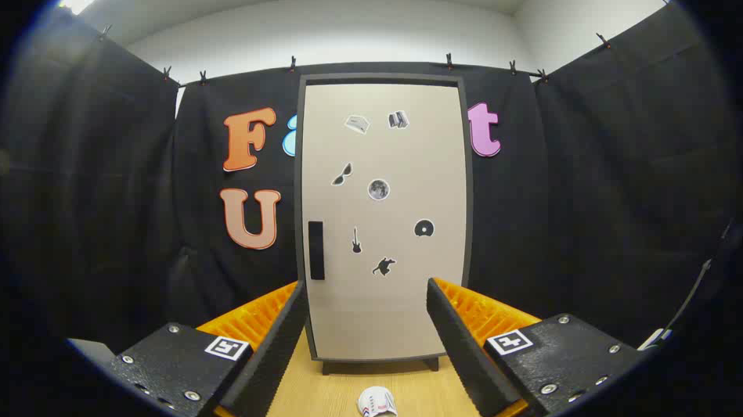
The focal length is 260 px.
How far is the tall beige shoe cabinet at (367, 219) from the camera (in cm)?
54.5
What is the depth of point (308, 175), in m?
0.510
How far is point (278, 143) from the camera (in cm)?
105.4
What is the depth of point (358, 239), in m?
0.503
